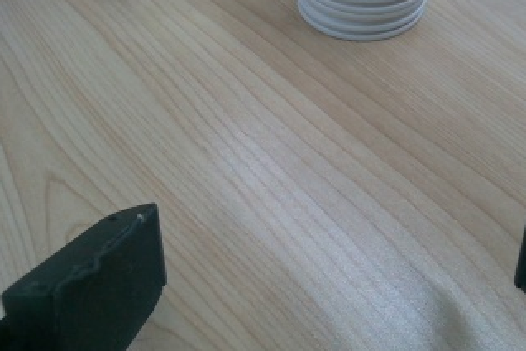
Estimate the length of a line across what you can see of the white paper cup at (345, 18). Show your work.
Physical size ≈ 6.1 cm
Opposite edges: (305, 18), (419, 18)
Size in pixels = 419 - 305 = 114 px
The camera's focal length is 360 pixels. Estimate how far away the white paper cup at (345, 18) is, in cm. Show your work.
Depth = focal length * physical size / size in pixels = 360 * 6.1 / 114 = 19.3 cm
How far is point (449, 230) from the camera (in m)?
0.134
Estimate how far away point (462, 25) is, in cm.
19.5
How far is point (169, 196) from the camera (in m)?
0.144
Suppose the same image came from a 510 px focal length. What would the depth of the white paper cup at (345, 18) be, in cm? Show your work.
Depth = focal length * physical size / size in pixels = 510 * 6.1 / 114 = 27.3 cm
